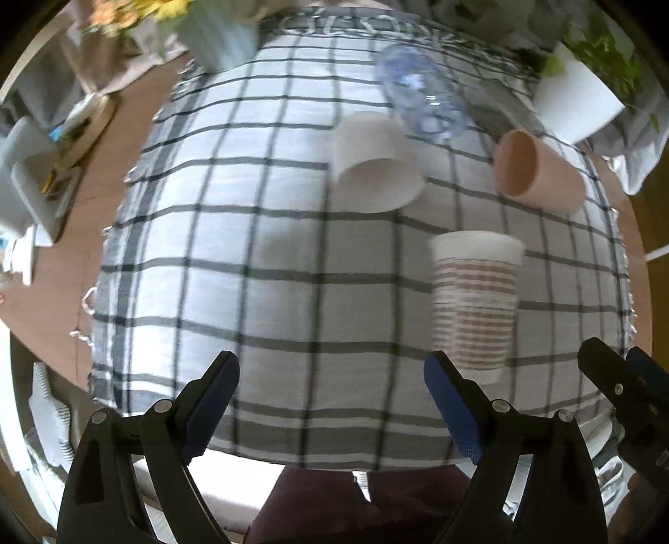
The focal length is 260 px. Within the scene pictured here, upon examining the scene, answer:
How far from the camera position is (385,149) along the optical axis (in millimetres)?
150

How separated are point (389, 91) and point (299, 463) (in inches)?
14.44

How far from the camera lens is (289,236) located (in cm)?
20.6

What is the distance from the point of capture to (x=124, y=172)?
0.771 ft

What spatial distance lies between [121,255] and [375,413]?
29.0cm

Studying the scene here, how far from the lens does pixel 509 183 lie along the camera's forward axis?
0.668 feet

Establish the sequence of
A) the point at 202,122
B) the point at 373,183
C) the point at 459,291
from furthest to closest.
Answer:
the point at 202,122
the point at 373,183
the point at 459,291

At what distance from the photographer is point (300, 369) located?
0.18 m

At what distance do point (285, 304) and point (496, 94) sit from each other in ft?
1.14

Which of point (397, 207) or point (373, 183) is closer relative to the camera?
point (373, 183)

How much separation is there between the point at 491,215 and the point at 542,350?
5.67 inches

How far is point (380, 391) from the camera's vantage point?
18.1 cm

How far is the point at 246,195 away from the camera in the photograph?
0.21 meters

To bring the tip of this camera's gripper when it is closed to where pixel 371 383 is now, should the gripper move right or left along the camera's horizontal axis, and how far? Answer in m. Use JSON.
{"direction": "right", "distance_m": 0.030}

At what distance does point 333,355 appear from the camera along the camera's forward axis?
7.37 inches

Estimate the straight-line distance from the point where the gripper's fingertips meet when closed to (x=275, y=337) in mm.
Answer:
73

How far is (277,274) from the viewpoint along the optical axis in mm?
200

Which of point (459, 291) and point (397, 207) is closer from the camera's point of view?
point (459, 291)

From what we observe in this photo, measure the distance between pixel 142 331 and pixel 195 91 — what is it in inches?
13.09

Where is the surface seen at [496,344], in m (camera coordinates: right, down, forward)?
(0.108, 0.040, 0.140)

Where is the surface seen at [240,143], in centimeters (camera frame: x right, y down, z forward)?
(-9.5, -14.7, 22.8)

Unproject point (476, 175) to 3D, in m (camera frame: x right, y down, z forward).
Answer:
(0.150, -0.112, 0.219)

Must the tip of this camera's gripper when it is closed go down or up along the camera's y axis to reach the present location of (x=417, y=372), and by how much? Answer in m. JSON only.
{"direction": "down", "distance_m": 0.034}

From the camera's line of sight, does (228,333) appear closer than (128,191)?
Yes

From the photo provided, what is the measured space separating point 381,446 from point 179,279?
0.724ft

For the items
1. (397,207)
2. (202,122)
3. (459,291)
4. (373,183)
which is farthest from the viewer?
(202,122)

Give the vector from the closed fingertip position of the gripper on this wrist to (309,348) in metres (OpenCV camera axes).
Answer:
(-0.016, 0.014, 0.058)
